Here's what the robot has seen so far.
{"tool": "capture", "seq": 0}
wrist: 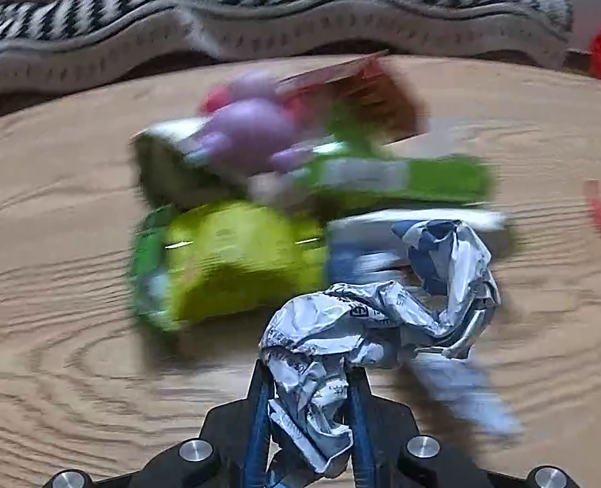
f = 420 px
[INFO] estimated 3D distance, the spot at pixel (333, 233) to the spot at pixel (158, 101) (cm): 29
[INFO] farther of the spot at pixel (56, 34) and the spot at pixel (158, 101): spot at pixel (56, 34)
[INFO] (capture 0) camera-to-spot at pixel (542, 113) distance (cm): 40
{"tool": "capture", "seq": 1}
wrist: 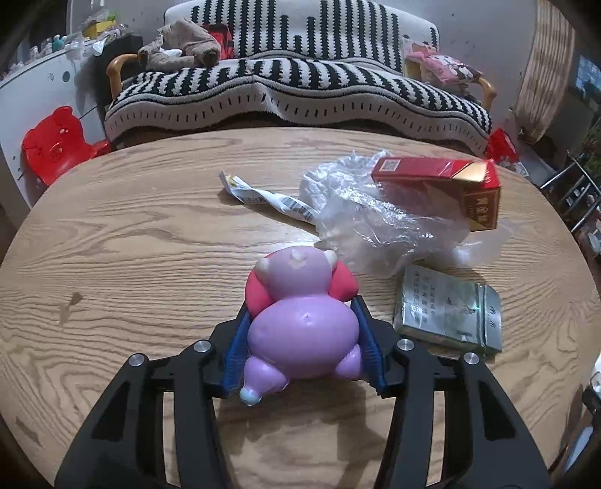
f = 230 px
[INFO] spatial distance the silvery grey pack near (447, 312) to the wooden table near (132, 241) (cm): 27
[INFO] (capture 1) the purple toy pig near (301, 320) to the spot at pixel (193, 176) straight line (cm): 22
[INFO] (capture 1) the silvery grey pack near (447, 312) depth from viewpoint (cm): 13
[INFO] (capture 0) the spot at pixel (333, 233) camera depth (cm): 22
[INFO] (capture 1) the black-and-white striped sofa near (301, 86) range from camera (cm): 61
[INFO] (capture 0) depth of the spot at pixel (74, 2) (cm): 75
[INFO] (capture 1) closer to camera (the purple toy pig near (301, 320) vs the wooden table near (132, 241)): purple toy pig
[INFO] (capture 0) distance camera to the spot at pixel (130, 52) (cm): 78
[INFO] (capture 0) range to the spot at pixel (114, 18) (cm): 74
